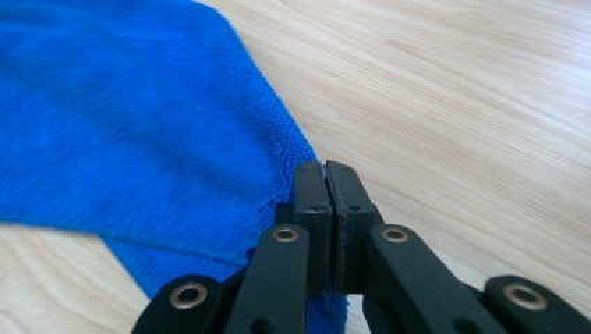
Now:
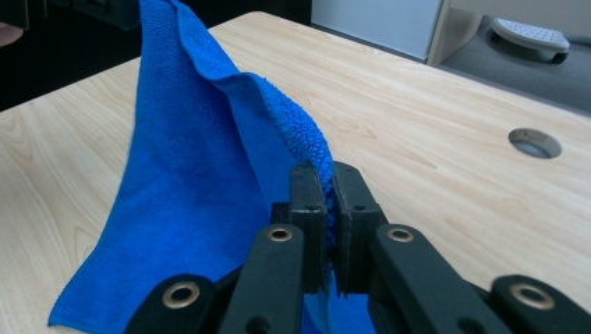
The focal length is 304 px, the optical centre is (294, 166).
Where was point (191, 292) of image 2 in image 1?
on the gripper
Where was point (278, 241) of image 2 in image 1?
on the gripper
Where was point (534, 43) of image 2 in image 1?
out of view
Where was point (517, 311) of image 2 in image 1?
on the gripper
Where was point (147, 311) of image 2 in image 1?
on the gripper
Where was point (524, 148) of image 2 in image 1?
out of view
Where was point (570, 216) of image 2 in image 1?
[541, 23]
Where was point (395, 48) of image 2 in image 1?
out of view
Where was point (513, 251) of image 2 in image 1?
[475, 66]
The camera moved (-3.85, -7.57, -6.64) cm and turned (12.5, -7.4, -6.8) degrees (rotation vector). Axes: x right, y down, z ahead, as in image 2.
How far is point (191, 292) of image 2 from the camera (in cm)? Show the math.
Match in image 1: it moves with the camera, so can't triangulate
Estimated depth ≈ 6.0 cm
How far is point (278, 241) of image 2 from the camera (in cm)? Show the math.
Match in image 1: it moves with the camera, so can't triangulate
Estimated depth ≈ 7.1 cm
